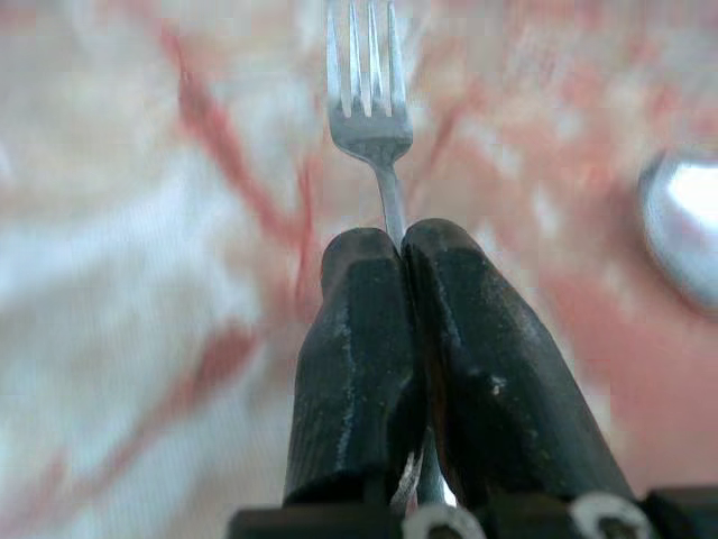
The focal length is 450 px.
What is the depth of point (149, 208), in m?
0.168
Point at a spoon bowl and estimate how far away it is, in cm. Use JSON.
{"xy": [684, 225], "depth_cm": 12.5}
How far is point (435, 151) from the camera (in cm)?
18.0
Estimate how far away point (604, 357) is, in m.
0.121
